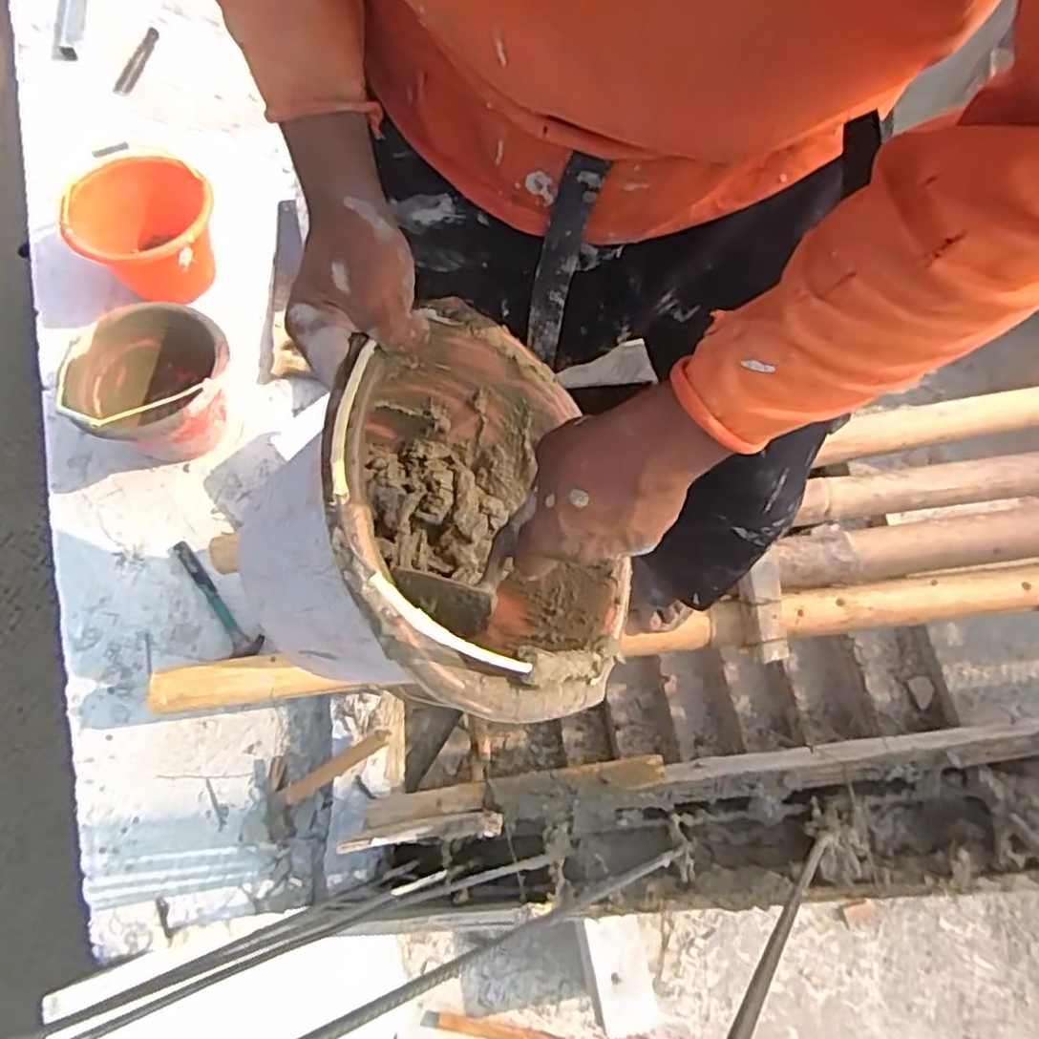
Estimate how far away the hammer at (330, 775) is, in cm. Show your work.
Edges: (273, 806), (389, 735)
Actual size parallel to the image plane ≈ 22.1 cm
Size in pixels = √((389 - 273)² + (806 - 735)²) = 136 px
Focal length ≈ 680 px
Depth = focal length · actual size / size in pixels = 680 · 22.1 / 136 = 110.5 cm
